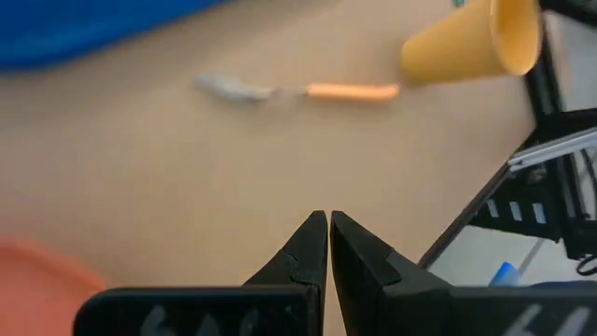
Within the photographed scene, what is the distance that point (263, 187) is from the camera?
0.293m

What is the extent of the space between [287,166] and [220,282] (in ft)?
0.408

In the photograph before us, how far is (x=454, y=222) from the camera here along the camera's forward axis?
43.9 centimetres

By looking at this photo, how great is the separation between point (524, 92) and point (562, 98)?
0.057 metres

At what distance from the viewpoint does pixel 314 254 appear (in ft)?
0.234

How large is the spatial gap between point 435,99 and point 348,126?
16.2cm

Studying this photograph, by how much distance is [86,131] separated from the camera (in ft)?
0.720

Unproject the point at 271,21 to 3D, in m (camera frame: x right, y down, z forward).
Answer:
(-0.027, -0.139, 0.281)

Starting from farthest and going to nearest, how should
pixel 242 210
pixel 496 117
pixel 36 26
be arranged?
pixel 496 117, pixel 242 210, pixel 36 26

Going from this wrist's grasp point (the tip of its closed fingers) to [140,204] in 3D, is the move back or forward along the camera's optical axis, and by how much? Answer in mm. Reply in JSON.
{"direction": "forward", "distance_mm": 130}

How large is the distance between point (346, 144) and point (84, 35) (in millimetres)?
246

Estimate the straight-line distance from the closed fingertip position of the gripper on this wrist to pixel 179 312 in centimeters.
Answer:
7.8

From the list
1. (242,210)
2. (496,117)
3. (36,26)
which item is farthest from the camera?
(496,117)

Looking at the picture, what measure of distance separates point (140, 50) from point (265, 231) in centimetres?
18.7

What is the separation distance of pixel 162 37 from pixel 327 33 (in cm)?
16.3

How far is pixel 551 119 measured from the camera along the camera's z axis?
519mm

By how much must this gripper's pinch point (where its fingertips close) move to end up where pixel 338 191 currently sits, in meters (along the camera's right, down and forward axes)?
(0.030, 0.005, 0.222)

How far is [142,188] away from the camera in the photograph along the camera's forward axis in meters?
0.240

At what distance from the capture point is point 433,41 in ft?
1.095

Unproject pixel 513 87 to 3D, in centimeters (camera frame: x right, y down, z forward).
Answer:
(37.7, -14.7, 53.1)

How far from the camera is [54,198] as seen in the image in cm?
21.0

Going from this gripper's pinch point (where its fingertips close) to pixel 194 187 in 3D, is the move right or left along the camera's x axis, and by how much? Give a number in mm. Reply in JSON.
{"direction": "left", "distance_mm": 102}

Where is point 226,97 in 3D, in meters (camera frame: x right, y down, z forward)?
(-0.066, -0.064, 0.266)

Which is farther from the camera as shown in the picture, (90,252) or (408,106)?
(408,106)

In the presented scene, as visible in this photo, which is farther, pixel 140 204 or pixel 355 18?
pixel 355 18

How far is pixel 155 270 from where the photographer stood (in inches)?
9.61
